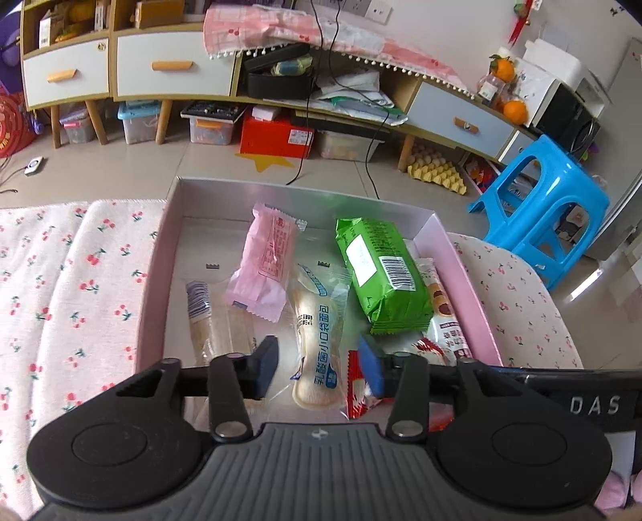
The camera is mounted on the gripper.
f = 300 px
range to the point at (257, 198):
24cm
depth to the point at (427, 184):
108cm
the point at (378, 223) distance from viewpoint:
25cm
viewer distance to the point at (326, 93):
77cm
